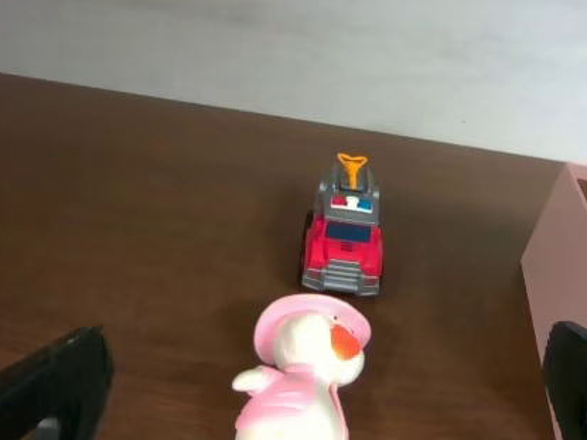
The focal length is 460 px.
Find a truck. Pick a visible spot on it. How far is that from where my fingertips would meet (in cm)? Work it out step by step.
Where the fingertips would meet: at (326, 348), depth ≈ 9.5 cm
Truck: at (344, 235), depth ≈ 32.2 cm
Forward = object depth − fingertip depth = 32.2 − 9.5 = 22.7 cm
Right of the fingertips ≈ 1.1 cm
Down from the fingertips ≈ 0.1 cm
Total distance = √(forward² + right² + down²) = √(22.7² + 1.1² + 0.1²) = 22.7 cm
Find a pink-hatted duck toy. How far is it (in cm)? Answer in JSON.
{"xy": [311, 331], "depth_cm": 23.9}
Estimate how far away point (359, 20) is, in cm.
55.3
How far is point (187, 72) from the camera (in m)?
0.603
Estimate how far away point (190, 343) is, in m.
0.288
